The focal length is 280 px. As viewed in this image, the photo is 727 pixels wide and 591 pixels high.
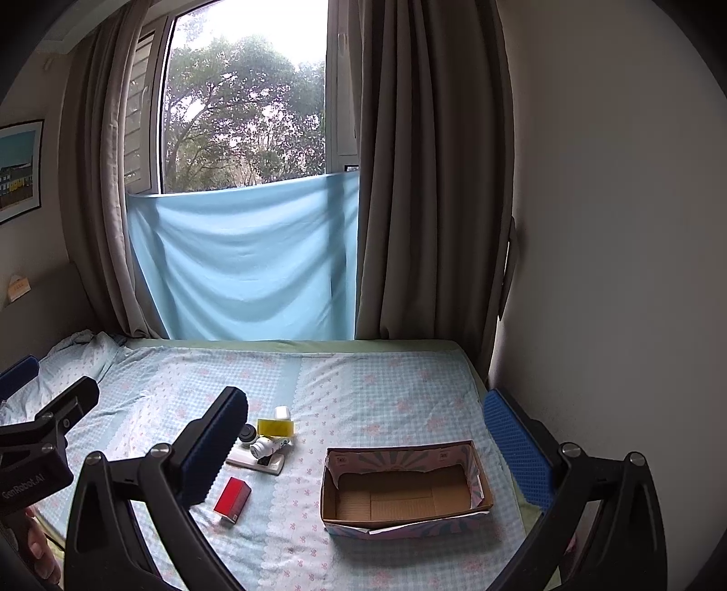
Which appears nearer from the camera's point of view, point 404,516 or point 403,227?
point 404,516

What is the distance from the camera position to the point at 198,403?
0.734 m

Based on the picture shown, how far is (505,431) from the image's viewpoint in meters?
0.092

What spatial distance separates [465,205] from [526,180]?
0.251 m

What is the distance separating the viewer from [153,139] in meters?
0.871

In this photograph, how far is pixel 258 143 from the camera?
99.7 centimetres

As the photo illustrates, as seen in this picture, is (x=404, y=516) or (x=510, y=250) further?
(x=510, y=250)

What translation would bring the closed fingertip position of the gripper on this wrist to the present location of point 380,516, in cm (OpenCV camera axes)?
(3.2, 39.0, 33.2)

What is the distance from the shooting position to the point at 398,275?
997mm

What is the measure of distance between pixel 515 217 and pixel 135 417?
148.9 cm

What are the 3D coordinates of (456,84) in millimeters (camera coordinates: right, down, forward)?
(330, -808, 716)

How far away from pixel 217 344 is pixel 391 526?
0.934 metres

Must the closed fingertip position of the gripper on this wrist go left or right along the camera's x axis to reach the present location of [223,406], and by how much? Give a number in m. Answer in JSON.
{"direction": "left", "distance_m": 0.054}

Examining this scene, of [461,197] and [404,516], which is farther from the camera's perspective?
[461,197]

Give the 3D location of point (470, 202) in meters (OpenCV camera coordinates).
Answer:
(0.387, -0.391, 0.907)

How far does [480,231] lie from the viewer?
920mm

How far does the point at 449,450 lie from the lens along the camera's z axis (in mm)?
527

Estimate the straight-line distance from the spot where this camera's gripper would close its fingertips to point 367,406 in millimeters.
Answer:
673

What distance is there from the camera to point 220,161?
3.311 ft

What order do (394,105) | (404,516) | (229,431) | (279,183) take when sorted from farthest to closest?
(279,183)
(394,105)
(404,516)
(229,431)

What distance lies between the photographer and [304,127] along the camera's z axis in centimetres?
98.5

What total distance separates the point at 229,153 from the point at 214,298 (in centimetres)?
67.8

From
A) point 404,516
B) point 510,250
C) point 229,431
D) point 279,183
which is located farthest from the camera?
point 279,183

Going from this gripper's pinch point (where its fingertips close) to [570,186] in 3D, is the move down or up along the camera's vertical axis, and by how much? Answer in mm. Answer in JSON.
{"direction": "up", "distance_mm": 376}

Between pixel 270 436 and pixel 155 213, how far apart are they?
1.162 meters

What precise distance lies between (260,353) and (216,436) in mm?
959

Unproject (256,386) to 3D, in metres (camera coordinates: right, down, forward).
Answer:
(-0.347, 0.246, 0.827)
